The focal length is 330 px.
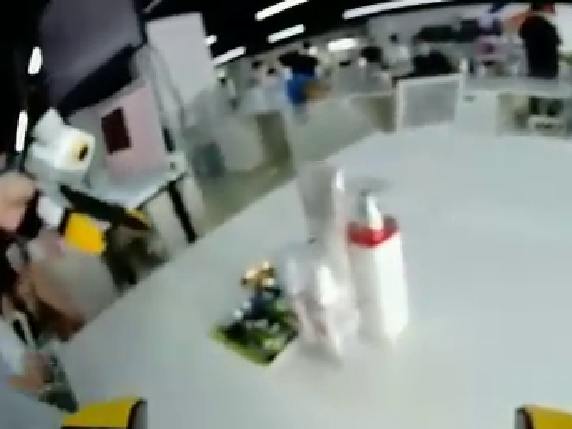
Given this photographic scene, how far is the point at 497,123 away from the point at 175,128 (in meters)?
3.643

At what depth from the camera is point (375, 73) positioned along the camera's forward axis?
12.831ft

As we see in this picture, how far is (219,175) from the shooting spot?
4314 millimetres

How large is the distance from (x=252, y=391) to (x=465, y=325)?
231 millimetres

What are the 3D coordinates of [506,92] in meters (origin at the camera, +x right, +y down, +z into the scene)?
(1.472, -0.899, 1.833)

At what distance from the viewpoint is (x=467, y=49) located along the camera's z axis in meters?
3.530

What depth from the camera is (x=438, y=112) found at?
172.9cm

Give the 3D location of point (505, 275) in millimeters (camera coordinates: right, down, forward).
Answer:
(267, 69, 341)

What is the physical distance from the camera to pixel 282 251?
0.304 meters

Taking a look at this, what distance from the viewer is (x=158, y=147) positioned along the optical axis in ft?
2.412

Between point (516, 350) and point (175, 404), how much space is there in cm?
35.8

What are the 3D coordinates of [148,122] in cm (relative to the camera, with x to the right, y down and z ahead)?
(-32.3, -22.1, 72.1)

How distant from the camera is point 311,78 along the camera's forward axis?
9.873ft

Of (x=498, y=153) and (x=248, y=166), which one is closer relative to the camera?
(x=498, y=153)

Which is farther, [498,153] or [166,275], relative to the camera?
[498,153]

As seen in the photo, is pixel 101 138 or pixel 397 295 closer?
pixel 397 295

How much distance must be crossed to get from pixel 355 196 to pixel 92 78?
716 mm

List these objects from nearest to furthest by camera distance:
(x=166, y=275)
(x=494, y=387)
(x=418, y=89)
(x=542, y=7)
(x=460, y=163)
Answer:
(x=494, y=387) < (x=166, y=275) < (x=460, y=163) < (x=418, y=89) < (x=542, y=7)

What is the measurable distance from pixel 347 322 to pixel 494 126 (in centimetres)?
225.8

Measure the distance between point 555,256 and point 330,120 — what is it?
2.635 meters

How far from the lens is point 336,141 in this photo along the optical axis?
2.887 metres

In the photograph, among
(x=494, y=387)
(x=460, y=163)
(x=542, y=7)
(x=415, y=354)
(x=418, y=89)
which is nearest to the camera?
(x=494, y=387)

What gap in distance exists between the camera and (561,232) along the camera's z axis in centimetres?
37.2
